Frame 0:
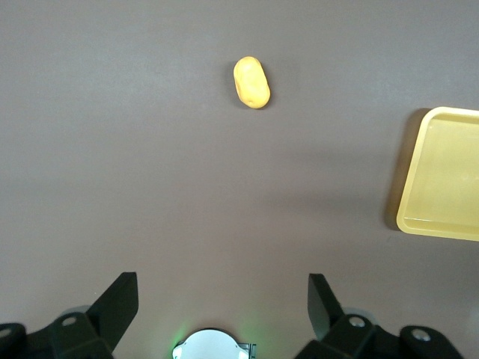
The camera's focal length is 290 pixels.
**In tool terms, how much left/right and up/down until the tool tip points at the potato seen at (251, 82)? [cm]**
right by 2.8, up by 20.8

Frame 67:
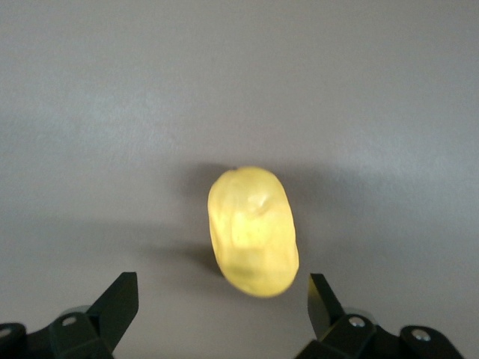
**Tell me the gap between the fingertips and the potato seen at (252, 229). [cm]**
3.9

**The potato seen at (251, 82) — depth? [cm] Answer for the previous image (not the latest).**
51.3

